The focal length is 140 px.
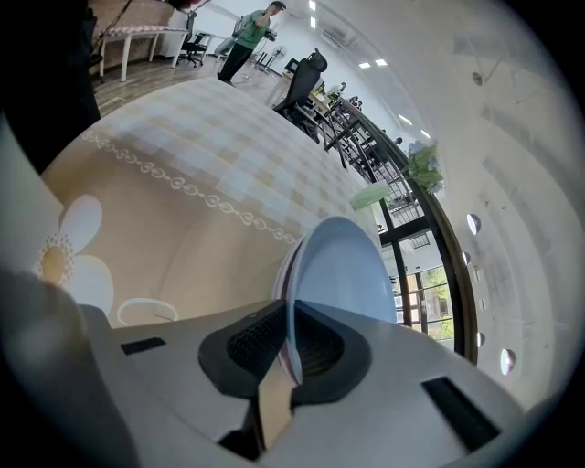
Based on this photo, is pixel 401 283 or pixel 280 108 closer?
pixel 401 283

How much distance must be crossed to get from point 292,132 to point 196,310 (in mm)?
489

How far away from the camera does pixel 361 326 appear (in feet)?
0.206

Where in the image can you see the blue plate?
(344,273)

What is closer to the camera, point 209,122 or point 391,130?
point 209,122

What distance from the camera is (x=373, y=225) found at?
0.493m

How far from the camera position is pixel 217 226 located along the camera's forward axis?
15.4 cm

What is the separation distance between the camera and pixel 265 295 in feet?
0.517

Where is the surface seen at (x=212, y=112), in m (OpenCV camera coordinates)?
(-0.167, -0.254, 0.213)

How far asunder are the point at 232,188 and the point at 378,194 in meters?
0.380

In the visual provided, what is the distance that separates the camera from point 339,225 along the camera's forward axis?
180 mm

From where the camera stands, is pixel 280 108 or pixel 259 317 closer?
pixel 259 317

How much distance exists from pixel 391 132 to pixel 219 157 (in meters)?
5.737

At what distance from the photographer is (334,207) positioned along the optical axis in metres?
0.344

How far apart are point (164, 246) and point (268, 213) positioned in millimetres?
141

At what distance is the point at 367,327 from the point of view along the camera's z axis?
0.200ft

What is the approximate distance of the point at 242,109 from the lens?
281mm

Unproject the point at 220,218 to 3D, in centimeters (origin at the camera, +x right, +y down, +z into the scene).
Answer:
(-8.8, -1.8, 16.0)
